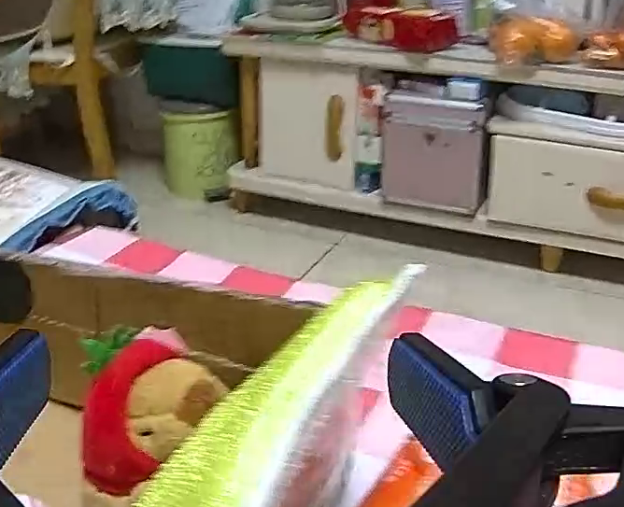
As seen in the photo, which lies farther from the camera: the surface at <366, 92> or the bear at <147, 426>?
the surface at <366, 92>
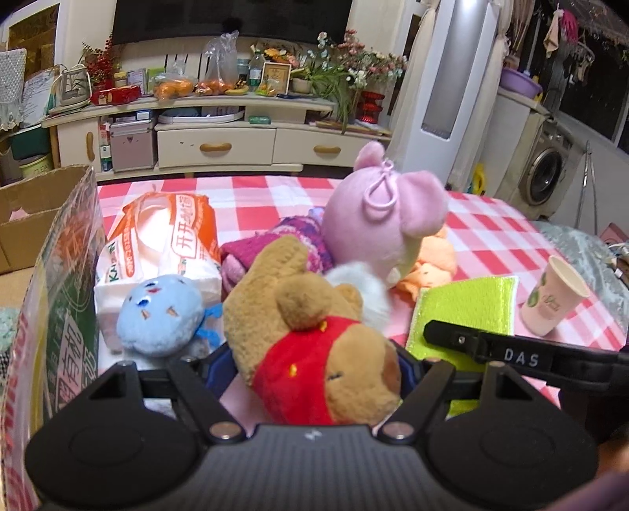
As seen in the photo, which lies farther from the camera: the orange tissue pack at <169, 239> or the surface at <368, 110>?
the surface at <368, 110>
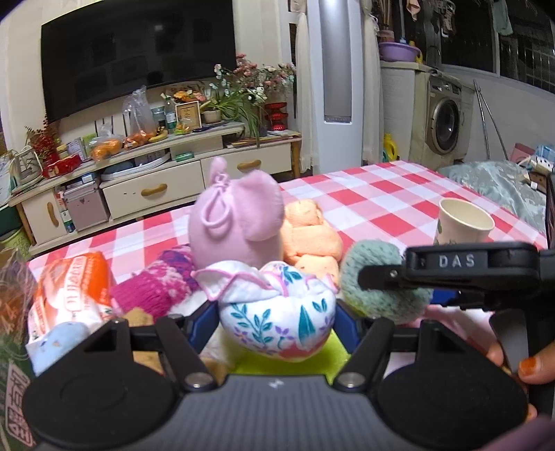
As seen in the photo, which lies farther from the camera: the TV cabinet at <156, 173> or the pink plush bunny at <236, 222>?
the TV cabinet
